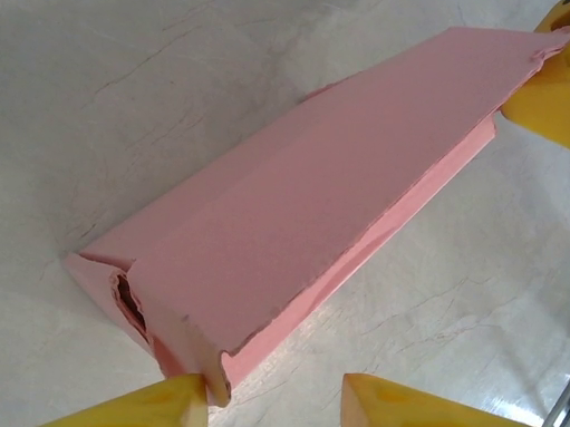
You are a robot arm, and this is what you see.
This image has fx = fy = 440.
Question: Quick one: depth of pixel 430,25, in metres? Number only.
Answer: 0.311

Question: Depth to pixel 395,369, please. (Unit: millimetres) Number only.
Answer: 281

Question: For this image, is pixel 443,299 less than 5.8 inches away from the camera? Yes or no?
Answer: no

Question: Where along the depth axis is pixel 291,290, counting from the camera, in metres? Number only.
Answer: 0.081

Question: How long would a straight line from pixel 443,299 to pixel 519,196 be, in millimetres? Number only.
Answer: 120

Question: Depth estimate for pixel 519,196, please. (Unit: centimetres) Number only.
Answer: 36.0

